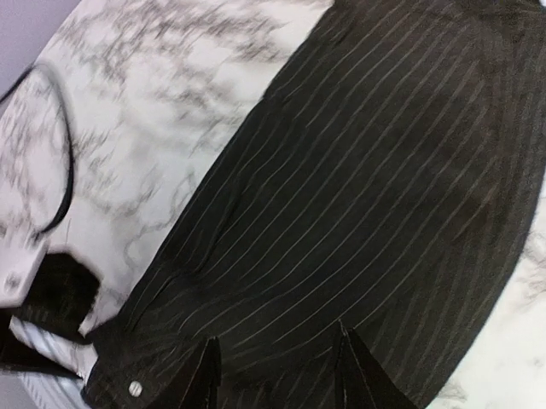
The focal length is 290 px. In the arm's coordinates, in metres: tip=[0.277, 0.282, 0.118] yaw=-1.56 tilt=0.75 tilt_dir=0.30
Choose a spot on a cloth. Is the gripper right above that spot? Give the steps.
Cloth: at (368, 200)
Where the gripper would land: (304, 317)
Gap right in the picture ≈ 0.046 m
Gap up in the picture ≈ 0.076 m
Picture right, in the arm's axes = (cos(yaw), sin(yaw)) = (cos(-1.56), sin(-1.56)) = (0.011, -1.000)
Picture up, in the arm's axes = (-sin(yaw), cos(yaw)) = (1.000, 0.011)
Move = gap right × picture right + gap up × picture up = 0.046 × (0.011, -1.000) + 0.076 × (1.000, 0.011) = (0.077, -0.045) m
New position = tip + move = (0.277, 0.282) + (0.077, -0.045) = (0.354, 0.237) m
Length of the move = √(0.077² + (-0.045)²) = 0.089 m
Lined up (within 0.02 m)? 0.089 ≥ 0.02, so no
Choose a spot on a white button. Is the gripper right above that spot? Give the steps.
White button: at (135, 388)
Where the gripper would land: (304, 317)
Gap right in the picture ≈ -0.144 m
Gap up in the picture ≈ -0.075 m
Picture right, in the arm's axes = (cos(yaw), sin(yaw)) = (cos(-1.56), sin(-1.56)) = (0.011, -1.000)
Picture up, in the arm's axes = (-sin(yaw), cos(yaw)) = (1.000, 0.011)
Move = gap right × picture right + gap up × picture up = -0.144 × (0.011, -1.000) + (-0.075) × (1.000, 0.011) = (-0.077, 0.143) m
New position = tip + move = (0.277, 0.282) + (-0.077, 0.143) = (0.200, 0.425) m
Length of the move = √((-0.077)² + 0.143²) = 0.162 m
Lined up (within 0.02 m)? 0.162 ≥ 0.02, so no
